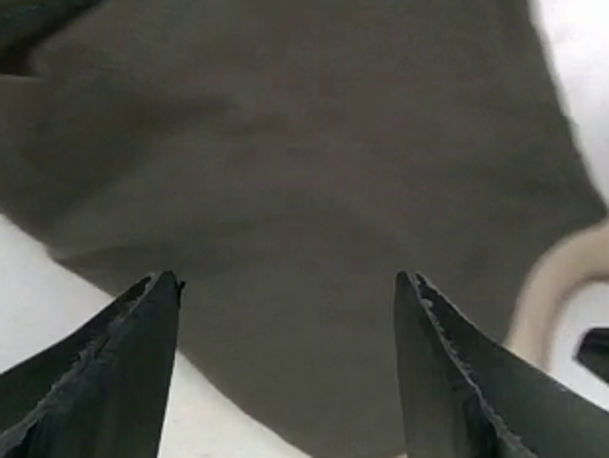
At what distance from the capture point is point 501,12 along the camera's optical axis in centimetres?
24.4

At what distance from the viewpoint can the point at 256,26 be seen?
0.685 ft

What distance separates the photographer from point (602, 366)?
0.943 feet

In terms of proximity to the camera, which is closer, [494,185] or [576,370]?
[494,185]

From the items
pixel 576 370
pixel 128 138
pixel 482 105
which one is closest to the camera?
pixel 128 138

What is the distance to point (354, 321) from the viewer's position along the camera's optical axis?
10.27 inches

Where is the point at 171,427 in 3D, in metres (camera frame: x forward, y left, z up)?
(0.260, 0.043, -0.064)

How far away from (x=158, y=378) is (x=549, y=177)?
7.65 inches

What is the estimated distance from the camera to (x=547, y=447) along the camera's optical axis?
0.071 meters

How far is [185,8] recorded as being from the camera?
7.60 inches

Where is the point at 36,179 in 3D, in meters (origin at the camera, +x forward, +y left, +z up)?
(0.181, 0.063, 0.012)

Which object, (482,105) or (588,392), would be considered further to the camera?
(588,392)

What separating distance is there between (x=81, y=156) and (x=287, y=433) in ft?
0.401

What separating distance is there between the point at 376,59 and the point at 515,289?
0.378 ft

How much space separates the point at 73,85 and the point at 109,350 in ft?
0.306

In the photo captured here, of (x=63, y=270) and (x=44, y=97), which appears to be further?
(x=63, y=270)

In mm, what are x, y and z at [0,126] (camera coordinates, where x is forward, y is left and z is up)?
(164, 65, 22)

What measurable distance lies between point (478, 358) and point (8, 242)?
0.484ft

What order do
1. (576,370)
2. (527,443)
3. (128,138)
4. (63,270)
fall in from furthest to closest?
1. (576,370)
2. (63,270)
3. (128,138)
4. (527,443)

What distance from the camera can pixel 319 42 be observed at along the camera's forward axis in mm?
220

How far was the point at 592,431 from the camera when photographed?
0.250 feet

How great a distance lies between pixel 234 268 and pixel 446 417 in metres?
0.146

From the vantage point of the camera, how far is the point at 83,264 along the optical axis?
0.672 feet
